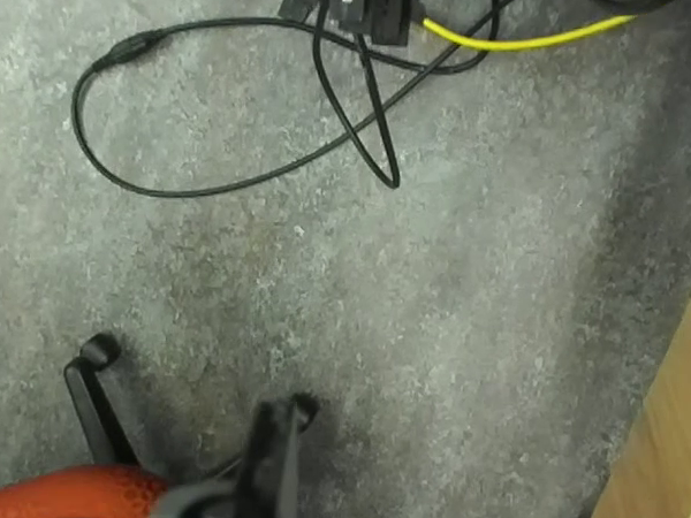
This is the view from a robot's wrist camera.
- Tell me by how much the spot at (x=449, y=28) is farther from the camera than the spot at (x=643, y=482). (Unit: feet) Just the number.
= 2.4
- Tell me by how much the spot at (x=197, y=375) is farther from the camera than the spot at (x=623, y=284). (Unit: feet) Just the number.
= 0.7
- Find the depth of the spot at (x=133, y=195). (Unit: feet) Just the number.
= 4.5
- Kindly provide the distance between the spot at (x=643, y=482) and the spot at (x=449, y=28). (Unit: feet) Just the number.
= 2.8
- Depth of the spot at (x=505, y=207) from the viewer? (Unit: feet) Just the number.
= 4.0
- Does the spot at (x=92, y=5) lie beyond 8 feet of the camera?
= Nope
